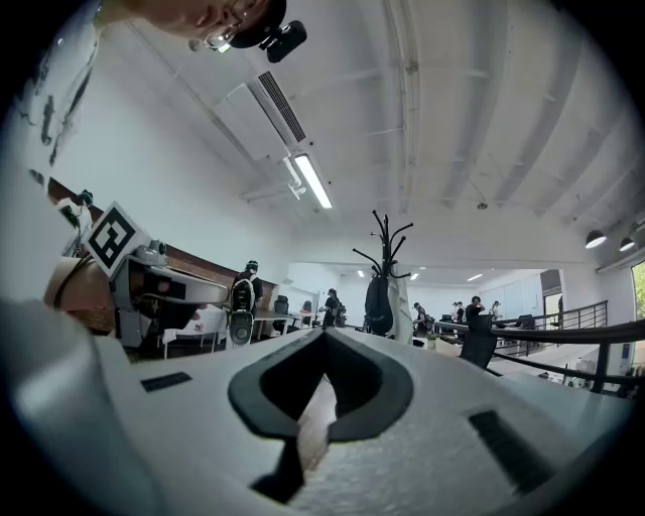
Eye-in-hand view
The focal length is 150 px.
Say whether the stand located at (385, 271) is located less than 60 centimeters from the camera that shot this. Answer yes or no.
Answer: No
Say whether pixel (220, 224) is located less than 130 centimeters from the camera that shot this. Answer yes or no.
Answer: No
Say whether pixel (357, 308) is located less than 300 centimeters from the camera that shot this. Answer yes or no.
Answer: No
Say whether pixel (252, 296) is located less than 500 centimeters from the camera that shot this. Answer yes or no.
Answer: Yes
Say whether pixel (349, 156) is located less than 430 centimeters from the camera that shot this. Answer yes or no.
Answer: Yes
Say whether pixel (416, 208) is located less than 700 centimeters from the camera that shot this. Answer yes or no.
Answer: Yes
